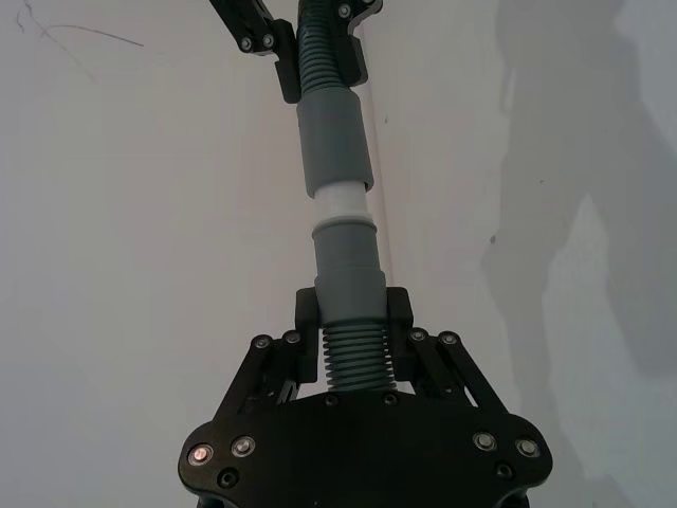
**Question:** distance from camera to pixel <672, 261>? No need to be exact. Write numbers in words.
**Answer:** One hundred seventy-seven millimetres.

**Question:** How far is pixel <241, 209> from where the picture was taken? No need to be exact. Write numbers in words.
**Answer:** Four hundred thirty-eight millimetres.

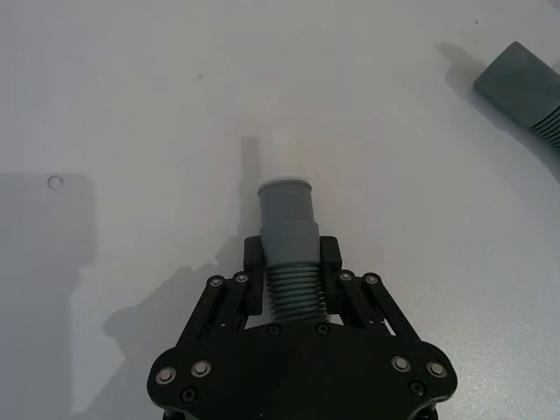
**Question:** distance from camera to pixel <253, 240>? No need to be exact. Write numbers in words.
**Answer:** One hundred sixty-eight millimetres.

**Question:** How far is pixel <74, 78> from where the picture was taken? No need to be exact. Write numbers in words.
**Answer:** Two hundred two millimetres.

